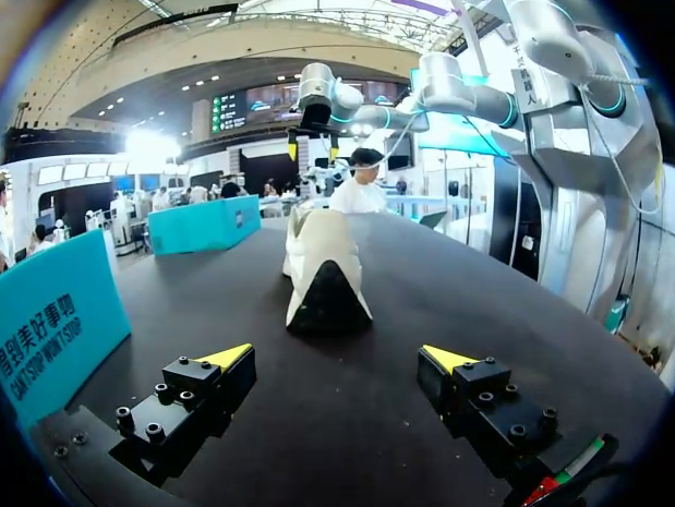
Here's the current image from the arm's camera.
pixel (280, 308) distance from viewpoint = 0.28 meters
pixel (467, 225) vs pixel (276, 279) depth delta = 1.52 meters
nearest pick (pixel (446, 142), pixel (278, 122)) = pixel (446, 142)
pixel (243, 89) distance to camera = 4.59 meters
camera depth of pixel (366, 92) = 4.99 meters
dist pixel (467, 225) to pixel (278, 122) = 5.17 meters
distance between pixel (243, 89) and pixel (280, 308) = 6.61 meters
